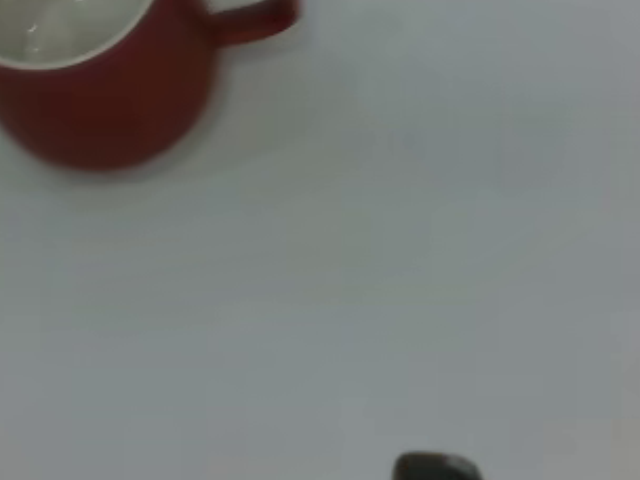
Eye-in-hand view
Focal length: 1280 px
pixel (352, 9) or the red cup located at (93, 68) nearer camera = red cup located at (93, 68)
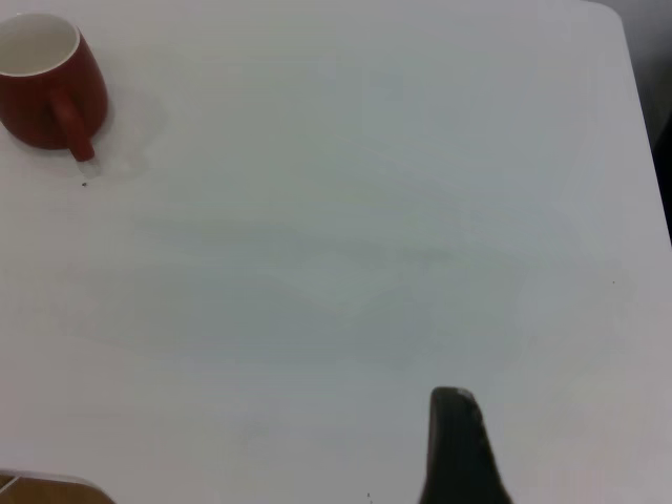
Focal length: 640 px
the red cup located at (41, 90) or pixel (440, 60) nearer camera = red cup located at (41, 90)
